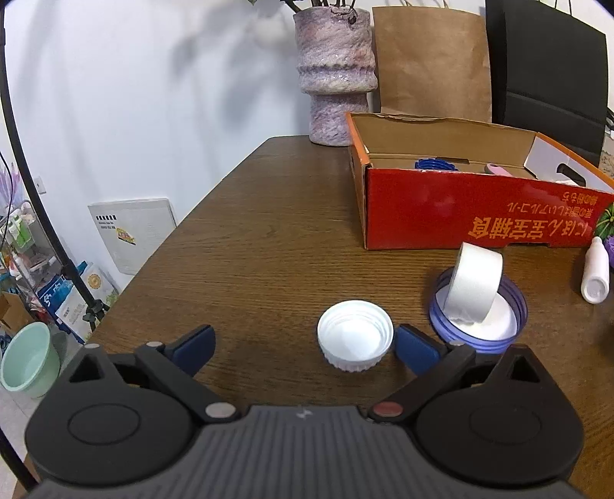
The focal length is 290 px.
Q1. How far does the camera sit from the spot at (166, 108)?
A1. 58.1 centimetres.

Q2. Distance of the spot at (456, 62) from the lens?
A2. 35.2 centimetres.

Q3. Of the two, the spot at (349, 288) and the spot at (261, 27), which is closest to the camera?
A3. The spot at (349, 288).

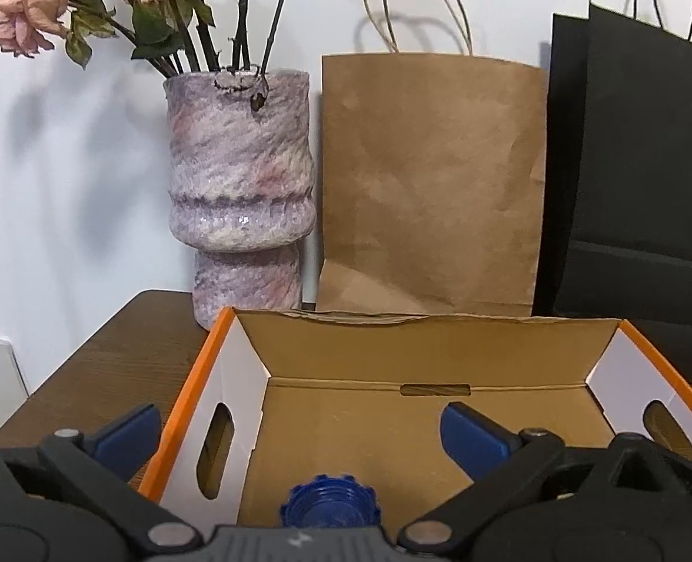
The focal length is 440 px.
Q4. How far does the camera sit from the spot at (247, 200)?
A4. 33.8 centimetres.

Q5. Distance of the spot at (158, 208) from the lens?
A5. 48.7 centimetres.

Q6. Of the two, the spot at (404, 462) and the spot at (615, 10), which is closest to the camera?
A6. The spot at (404, 462).

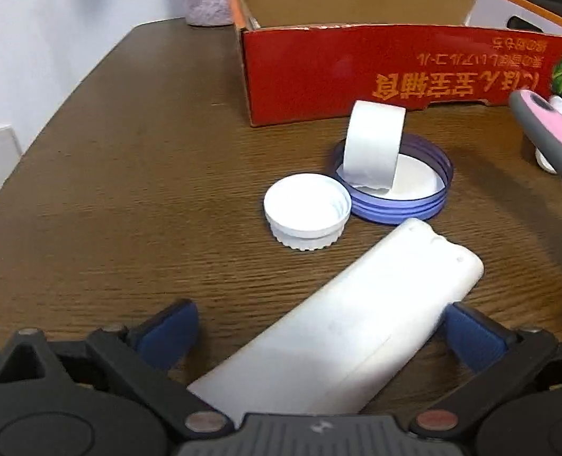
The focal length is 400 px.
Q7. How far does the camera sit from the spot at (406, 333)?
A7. 13.5 centimetres.

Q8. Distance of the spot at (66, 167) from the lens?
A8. 25.7 centimetres.

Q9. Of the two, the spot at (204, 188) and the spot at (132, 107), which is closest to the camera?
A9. The spot at (204, 188).

